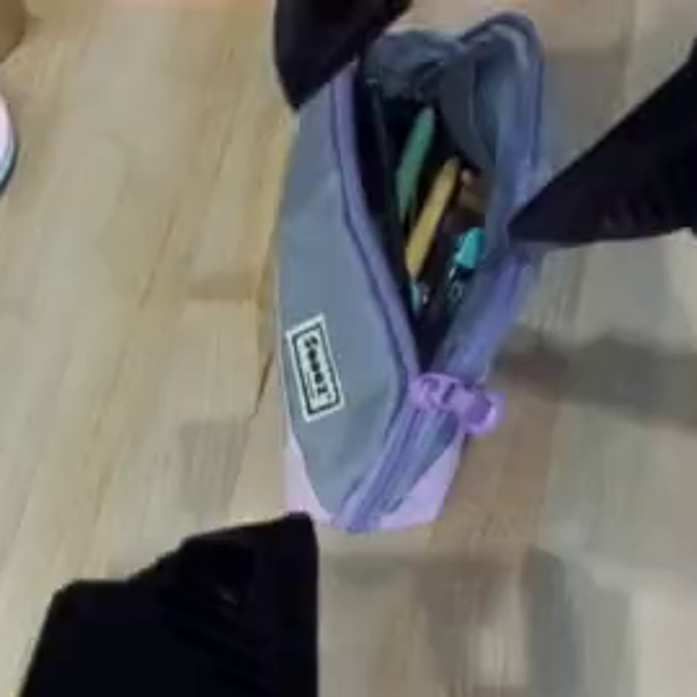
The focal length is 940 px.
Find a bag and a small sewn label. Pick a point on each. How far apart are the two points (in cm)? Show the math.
Bag: at (391, 401), depth ≈ 34.8 cm
Small sewn label: at (305, 336), depth ≈ 38.2 cm
Difference in the image plane ≈ 4.3 cm
Depth difference = 38.2 - 34.8 = 3.4 cm
Straight-line distance = √(difference in the image plane² + depth difference²) = √(4.3² + 3.4²) = 5.5 cm
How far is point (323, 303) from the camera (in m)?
0.373
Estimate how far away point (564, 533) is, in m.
0.422
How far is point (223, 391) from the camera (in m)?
0.438
